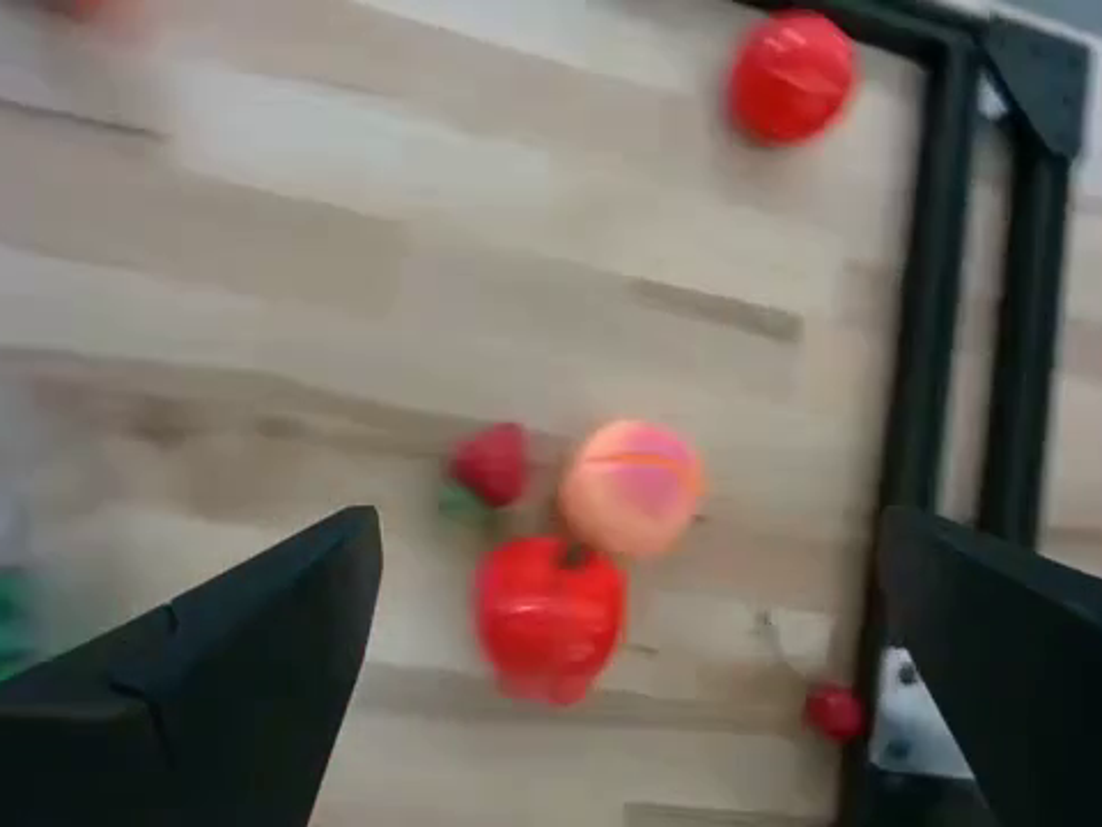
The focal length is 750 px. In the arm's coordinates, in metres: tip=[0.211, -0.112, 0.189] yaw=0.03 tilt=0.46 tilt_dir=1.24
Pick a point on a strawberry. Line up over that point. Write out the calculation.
Strawberry: pixel (490, 467)
Going straight down, the gripper lands at: (525, 491)
Offset right in the picture ≈ -0.014 m
Offset up in the picture ≈ 0.009 m
Picture right, in the arm's axes = (cos(yaw), sin(yaw)) = (cos(0.03), sin(0.03)) = (1.000, 0.030)
Picture up, in the arm's axes = (-sin(yaw), cos(yaw)) = (-0.030, 1.000)
Move = offset right × picture right + offset up × picture up = -0.014 × (1.000, 0.030) + 0.009 × (-0.030, 1.000) = (-0.014, 0.009) m
Goal = tip + move = (0.211, -0.112) + (-0.014, 0.009) = (0.197, -0.103) m
Distance to move = √((-0.014)² + 0.009²) = 0.017 m
Lined up already (within 0.02 m)? 0.017 < 0.02, so yes
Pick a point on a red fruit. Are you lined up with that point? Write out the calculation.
Red fruit: pixel (552, 619)
Going straight down, the gripper lands at: (525, 491)
Offset right in the picture ≈ 0.008 m
Offset up in the picture ≈ -0.044 m
Picture right, in the arm's axes = (cos(yaw), sin(yaw)) = (cos(0.03), sin(0.03)) = (1.000, 0.030)
Picture up, in the arm's axes = (-sin(yaw), cos(yaw)) = (-0.030, 1.000)
Move = offset right × picture right + offset up × picture up = 0.008 × (1.000, 0.030) + (-0.044) × (-0.030, 1.000) = (0.009, -0.044) m
Goal = tip + move = (0.211, -0.112) + (0.009, -0.044) = (0.220, -0.156) m
Distance to move = √(0.009² + (-0.044)²) = 0.045 m
Lined up (within 0.02 m)? 0.045 ≥ 0.02, so no
